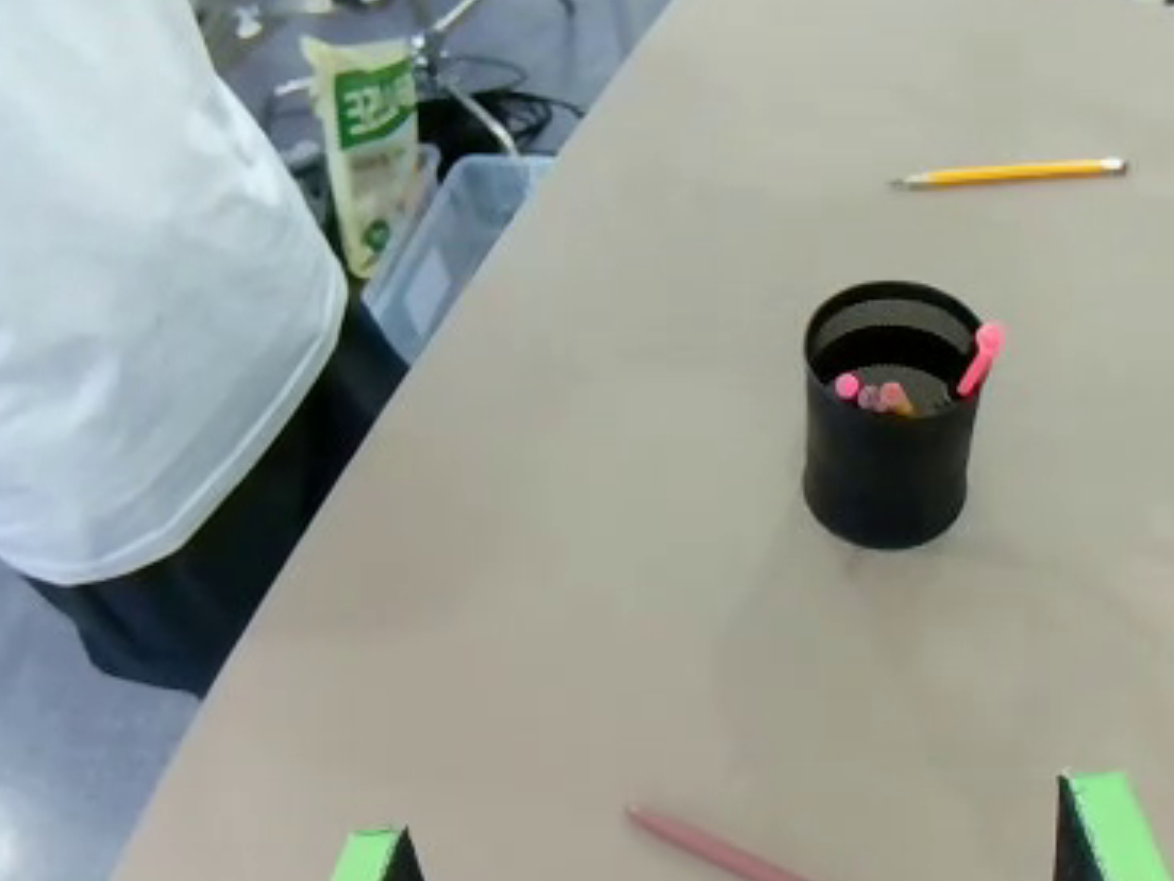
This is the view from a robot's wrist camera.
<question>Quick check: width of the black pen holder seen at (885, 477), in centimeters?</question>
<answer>around 7.3 cm</answer>
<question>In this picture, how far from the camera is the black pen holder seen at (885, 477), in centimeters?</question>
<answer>around 51.3 cm</answer>
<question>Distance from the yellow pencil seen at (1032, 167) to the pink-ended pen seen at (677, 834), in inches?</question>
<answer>around 19.0 in</answer>
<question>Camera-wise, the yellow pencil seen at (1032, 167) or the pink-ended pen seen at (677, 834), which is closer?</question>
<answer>the pink-ended pen</answer>
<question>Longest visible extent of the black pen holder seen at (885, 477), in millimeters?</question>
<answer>around 125 mm</answer>
